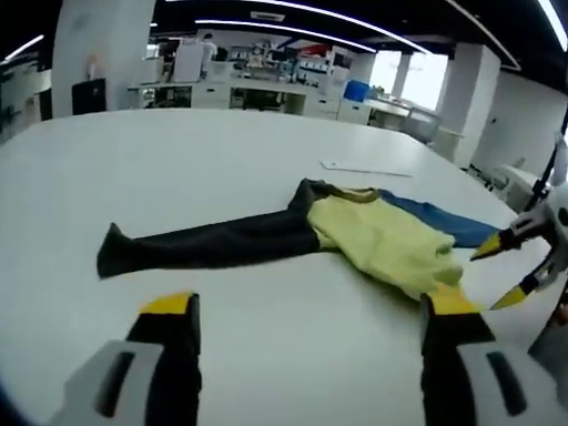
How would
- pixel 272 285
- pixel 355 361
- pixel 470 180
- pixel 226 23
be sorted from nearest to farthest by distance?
pixel 355 361 < pixel 272 285 < pixel 470 180 < pixel 226 23

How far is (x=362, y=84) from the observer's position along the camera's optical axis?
2.380 m

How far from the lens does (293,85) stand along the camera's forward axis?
266.2cm

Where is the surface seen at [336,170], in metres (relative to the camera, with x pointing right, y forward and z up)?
(0.133, 0.576, 0.108)

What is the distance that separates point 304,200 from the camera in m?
0.387

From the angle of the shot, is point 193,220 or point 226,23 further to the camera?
point 226,23

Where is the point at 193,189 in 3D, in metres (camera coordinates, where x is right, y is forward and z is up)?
(-0.171, 0.416, 0.043)

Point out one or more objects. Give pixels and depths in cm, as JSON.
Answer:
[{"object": "white desk", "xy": [164, 171], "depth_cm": 45.4}]

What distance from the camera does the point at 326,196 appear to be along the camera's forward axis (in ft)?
1.459

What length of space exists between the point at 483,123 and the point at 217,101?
4.661 metres

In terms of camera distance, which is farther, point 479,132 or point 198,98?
point 479,132

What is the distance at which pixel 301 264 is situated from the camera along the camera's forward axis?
30.4 centimetres

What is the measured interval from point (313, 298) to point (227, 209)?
0.205 m

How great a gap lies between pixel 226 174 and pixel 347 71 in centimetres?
248.7

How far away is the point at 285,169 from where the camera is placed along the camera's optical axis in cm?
53.6

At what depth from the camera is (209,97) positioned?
2.042 metres

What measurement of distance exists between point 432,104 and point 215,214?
581.2 cm

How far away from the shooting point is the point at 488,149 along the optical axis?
132.43 inches
